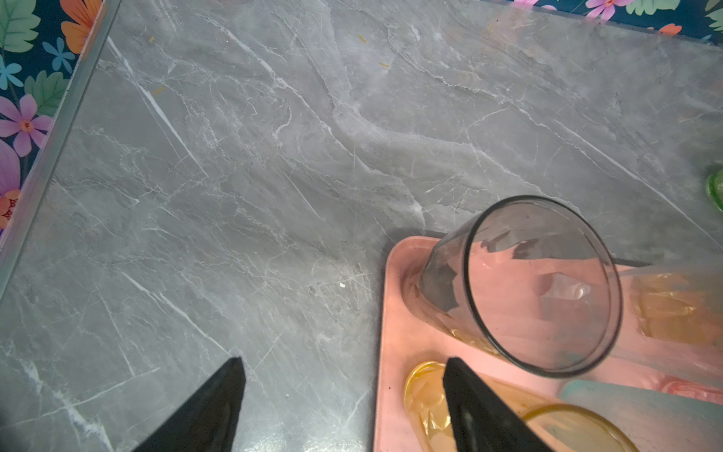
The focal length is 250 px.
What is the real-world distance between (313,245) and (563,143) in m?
0.340

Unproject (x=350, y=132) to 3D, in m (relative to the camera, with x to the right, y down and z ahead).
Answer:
(0.002, -0.106, 0.298)

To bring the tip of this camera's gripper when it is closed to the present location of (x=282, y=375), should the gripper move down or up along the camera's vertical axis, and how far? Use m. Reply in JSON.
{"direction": "down", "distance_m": 0.075}

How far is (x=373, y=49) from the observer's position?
0.330 meters

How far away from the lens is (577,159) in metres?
0.321

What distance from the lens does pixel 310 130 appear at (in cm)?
29.3

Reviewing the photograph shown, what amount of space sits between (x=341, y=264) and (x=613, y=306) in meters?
0.194

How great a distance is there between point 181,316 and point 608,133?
0.546 metres

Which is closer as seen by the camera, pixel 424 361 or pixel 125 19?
pixel 424 361

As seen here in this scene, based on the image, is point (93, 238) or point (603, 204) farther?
point (603, 204)

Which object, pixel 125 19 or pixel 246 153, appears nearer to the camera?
pixel 246 153

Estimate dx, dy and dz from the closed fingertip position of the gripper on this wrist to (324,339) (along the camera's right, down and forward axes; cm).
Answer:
(-2.2, 4.8, 14.9)

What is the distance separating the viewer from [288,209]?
0.884 feet

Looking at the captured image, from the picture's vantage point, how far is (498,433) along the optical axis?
63mm

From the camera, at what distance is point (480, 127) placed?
31.8 centimetres

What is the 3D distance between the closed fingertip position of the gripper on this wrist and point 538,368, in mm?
93

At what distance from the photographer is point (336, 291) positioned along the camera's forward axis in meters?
0.254

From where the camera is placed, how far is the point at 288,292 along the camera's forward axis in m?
0.250

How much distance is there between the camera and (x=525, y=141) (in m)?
0.320

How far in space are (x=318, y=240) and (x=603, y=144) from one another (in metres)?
0.388

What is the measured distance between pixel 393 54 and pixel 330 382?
0.368 metres

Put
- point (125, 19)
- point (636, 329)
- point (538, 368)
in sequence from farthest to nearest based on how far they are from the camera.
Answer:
point (125, 19) > point (636, 329) > point (538, 368)

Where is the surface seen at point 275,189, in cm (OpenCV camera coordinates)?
(-7.8, -3.9, 27.3)

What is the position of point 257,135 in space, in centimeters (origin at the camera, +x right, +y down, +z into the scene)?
(-10.1, -9.7, 28.5)

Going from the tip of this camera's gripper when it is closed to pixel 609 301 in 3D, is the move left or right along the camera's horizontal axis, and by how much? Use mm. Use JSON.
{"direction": "right", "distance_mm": 133}

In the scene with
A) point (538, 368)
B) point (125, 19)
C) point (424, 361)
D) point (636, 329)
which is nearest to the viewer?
point (538, 368)

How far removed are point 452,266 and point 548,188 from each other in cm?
26.5
